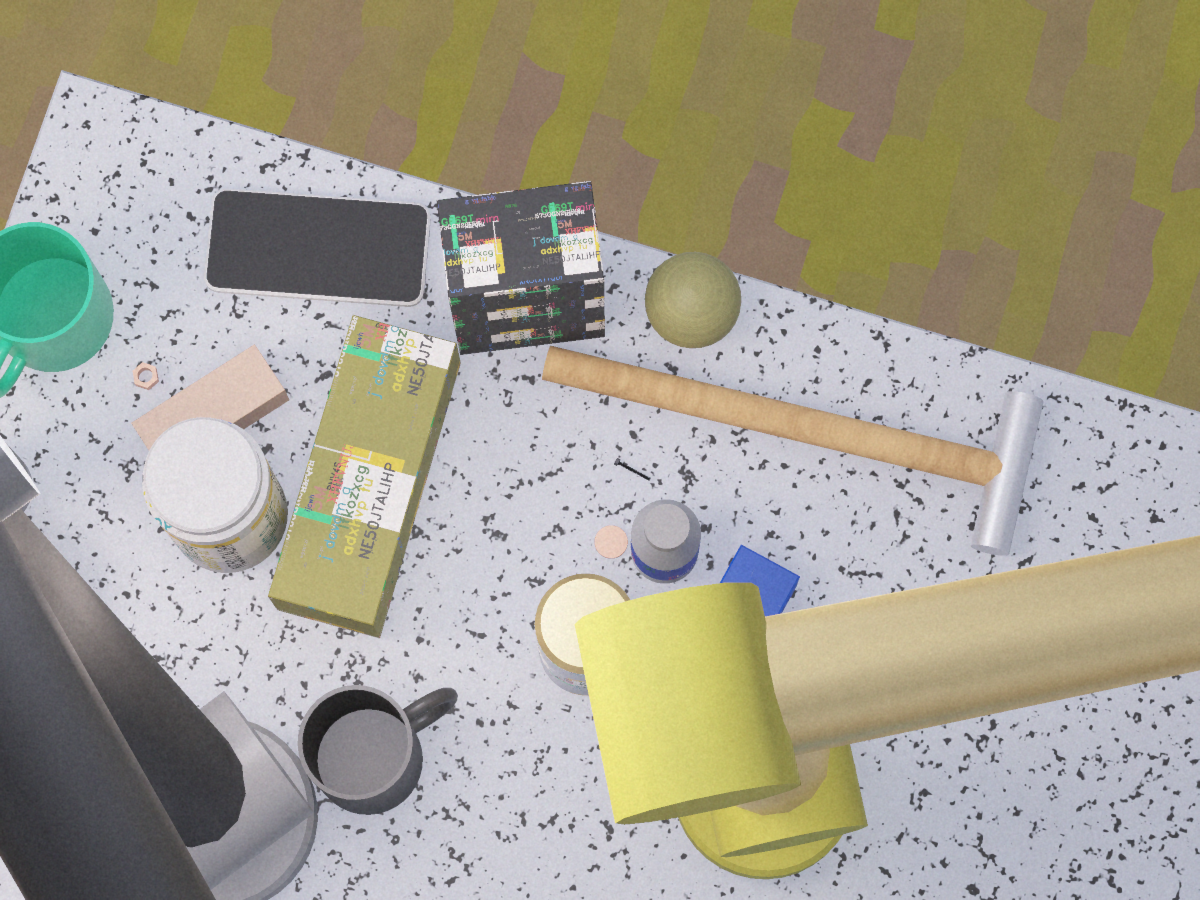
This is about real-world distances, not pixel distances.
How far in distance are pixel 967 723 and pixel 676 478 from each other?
0.854 ft

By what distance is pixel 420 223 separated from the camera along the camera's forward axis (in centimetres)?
226.1

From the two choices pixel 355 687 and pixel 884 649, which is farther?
pixel 355 687

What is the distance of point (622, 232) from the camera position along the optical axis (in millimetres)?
3022

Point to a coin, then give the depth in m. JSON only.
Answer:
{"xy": [611, 541], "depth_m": 2.223}

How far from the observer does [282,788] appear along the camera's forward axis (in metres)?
2.04

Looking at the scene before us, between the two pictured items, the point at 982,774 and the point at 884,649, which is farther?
the point at 982,774

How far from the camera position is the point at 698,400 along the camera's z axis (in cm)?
221.8

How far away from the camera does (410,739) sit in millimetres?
2084

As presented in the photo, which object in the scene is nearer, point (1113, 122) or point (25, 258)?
point (25, 258)

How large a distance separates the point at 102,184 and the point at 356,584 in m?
0.36

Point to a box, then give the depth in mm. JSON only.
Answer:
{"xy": [365, 476], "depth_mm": 2168}

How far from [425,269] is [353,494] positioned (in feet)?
0.61

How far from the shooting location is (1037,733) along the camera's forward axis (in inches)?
86.52

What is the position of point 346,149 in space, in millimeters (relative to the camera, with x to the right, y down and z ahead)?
(-238, -282, 3039)

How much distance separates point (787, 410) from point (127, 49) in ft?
3.54

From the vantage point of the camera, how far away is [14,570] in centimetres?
146.0

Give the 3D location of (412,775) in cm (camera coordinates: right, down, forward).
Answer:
(-12.4, 21.5, 213.9)

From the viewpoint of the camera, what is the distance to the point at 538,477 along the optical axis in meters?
2.23
